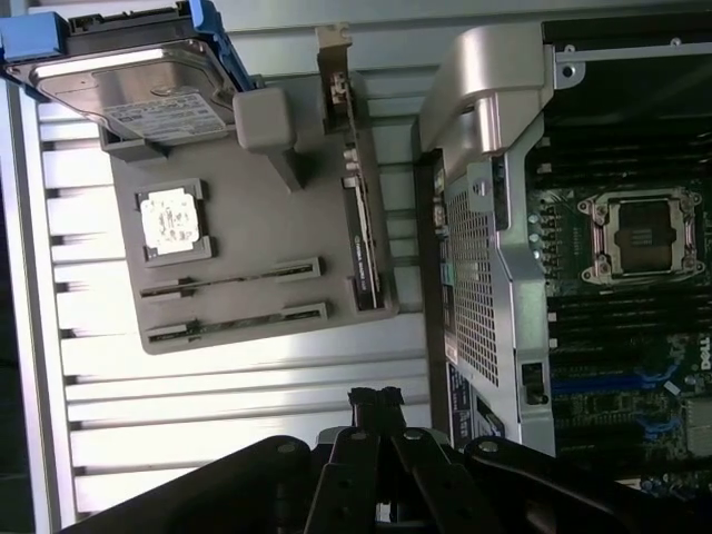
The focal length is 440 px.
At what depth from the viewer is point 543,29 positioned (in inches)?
7.86

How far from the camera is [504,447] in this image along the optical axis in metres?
0.102

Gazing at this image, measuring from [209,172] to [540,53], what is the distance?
0.846 ft

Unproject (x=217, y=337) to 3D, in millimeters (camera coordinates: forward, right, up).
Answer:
(362, -113, -54)

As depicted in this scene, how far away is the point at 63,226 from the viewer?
36.6 centimetres

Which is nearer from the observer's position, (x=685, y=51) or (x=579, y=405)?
(x=685, y=51)

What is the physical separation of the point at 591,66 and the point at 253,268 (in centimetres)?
26.6

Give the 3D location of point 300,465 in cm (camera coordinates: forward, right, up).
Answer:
(9.8, -1.2, -4.3)

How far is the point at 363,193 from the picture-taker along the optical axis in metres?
0.289

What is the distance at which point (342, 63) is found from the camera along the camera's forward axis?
0.270 metres

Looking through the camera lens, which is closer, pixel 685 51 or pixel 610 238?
pixel 685 51

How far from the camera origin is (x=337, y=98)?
0.305 meters

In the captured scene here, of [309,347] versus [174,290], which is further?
[309,347]

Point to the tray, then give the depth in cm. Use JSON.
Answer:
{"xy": [267, 211], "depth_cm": 35.8}

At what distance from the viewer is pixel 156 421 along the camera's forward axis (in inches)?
14.61

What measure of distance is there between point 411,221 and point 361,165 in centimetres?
9.7

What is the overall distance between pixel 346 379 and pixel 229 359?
100 mm

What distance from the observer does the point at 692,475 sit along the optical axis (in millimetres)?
363

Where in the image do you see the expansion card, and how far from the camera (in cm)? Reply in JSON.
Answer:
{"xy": [362, 223], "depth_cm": 29.0}
